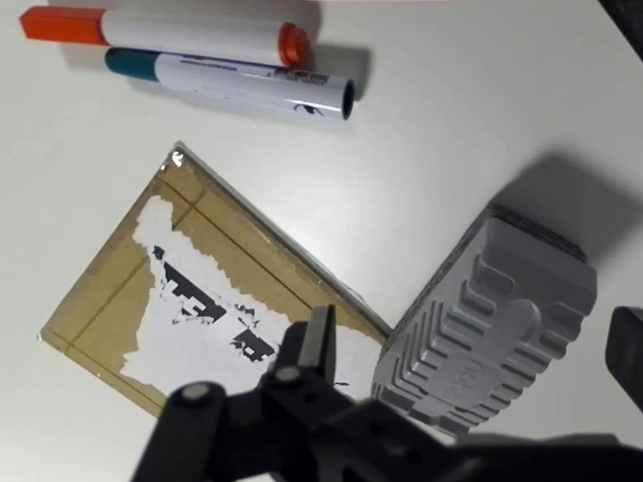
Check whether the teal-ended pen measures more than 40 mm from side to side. no
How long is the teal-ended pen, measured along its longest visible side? Looks like 121 mm.
